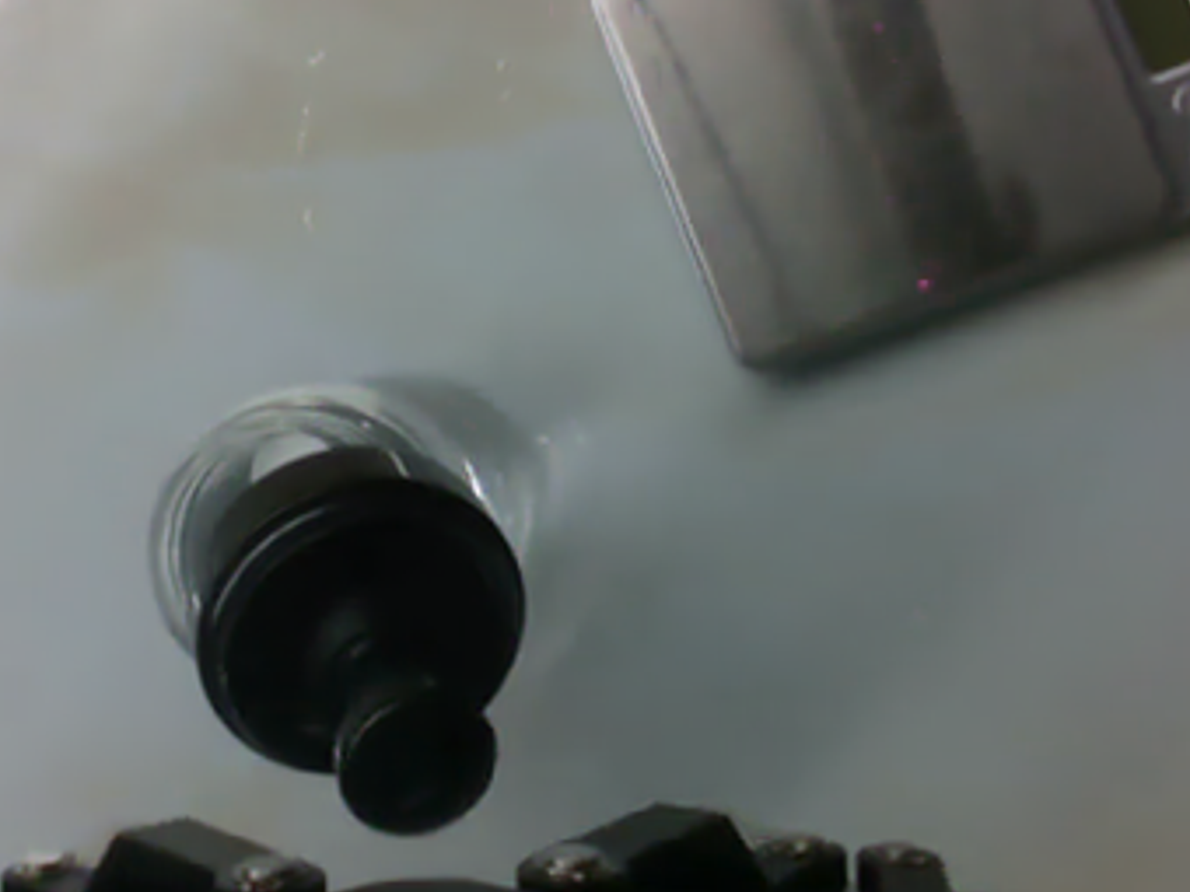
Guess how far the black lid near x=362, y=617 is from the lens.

approximately 290mm

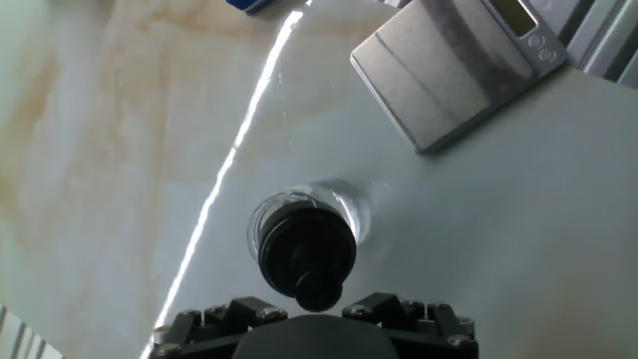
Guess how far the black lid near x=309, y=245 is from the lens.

approximately 282mm

